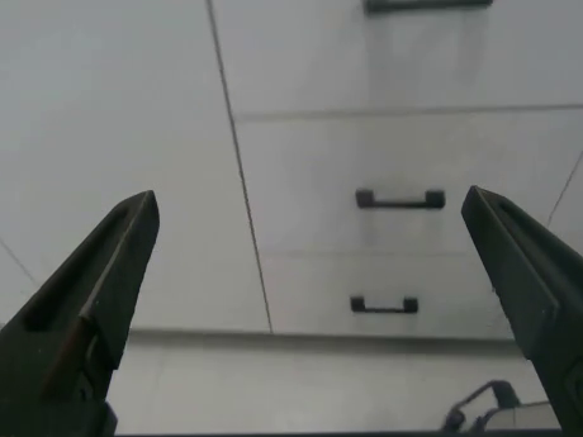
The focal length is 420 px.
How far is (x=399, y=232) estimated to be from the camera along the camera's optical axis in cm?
55.0

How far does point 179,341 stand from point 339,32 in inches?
26.90

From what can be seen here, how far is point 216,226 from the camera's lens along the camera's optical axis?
1.835ft

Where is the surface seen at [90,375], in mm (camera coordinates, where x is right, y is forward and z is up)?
(-41, 83, -32)

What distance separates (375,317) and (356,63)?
0.451m

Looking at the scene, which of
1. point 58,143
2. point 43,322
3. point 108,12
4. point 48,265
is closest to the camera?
point 43,322

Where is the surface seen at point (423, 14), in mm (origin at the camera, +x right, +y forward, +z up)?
(113, 356, 175)

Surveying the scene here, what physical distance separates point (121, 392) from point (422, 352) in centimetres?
58.5

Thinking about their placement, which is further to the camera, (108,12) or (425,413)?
(425,413)

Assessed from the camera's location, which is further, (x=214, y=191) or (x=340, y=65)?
(x=214, y=191)

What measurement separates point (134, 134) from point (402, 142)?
29.6 centimetres

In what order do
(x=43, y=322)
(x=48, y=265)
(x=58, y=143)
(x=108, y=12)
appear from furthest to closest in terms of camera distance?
(x=48, y=265) > (x=58, y=143) > (x=108, y=12) > (x=43, y=322)

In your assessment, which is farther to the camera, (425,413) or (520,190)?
(425,413)

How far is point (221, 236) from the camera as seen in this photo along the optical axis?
0.574 m

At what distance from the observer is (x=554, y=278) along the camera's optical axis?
9.5 centimetres

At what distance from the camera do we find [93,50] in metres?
0.390

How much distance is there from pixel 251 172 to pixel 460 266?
0.332 meters

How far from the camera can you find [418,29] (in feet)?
1.197

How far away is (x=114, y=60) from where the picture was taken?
0.397 meters

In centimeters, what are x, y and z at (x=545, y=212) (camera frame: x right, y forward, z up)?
(31.3, 51.4, 0.8)

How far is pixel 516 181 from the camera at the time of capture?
0.481 metres

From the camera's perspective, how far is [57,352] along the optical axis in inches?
2.91

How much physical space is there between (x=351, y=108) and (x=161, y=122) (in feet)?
0.668
